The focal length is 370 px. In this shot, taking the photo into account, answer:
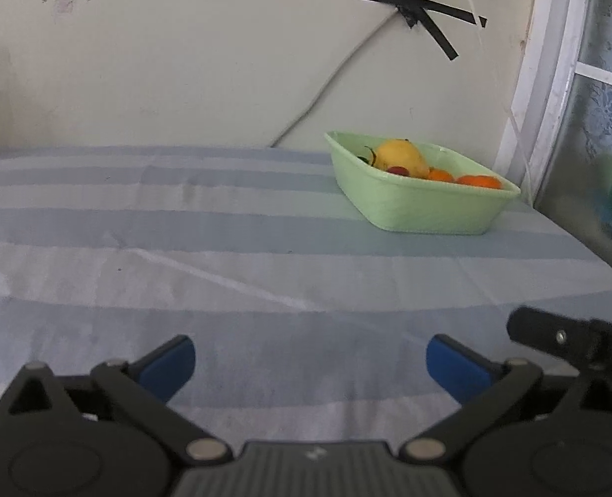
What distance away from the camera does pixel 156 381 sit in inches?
4.03

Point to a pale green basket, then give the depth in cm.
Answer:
[426,210], 29.7 cm

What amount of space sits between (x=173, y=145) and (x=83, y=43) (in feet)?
0.692

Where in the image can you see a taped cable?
(412, 6)

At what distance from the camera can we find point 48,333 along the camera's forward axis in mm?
159

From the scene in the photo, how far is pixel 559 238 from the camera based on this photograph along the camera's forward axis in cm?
36.9

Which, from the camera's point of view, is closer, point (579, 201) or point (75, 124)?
point (75, 124)

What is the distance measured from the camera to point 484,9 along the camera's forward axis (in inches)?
18.45

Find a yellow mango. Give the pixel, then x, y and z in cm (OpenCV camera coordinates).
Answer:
[402, 156], at (9.4, -9.1, 35.0)

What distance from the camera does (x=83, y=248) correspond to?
0.752 ft

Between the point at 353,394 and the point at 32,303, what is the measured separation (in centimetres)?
18.9

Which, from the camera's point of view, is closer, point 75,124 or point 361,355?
point 361,355

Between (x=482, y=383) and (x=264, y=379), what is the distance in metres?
0.103

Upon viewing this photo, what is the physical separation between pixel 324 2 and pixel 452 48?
0.723ft

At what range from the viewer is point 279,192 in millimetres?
356

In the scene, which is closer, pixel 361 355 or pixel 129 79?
pixel 361 355

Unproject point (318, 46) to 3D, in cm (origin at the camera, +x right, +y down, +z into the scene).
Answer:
(1.6, -28.5, 46.9)

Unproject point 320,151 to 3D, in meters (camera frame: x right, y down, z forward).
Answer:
(0.021, -0.149, 0.557)

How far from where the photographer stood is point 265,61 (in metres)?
0.467

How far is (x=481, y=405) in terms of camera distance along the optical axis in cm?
7.1
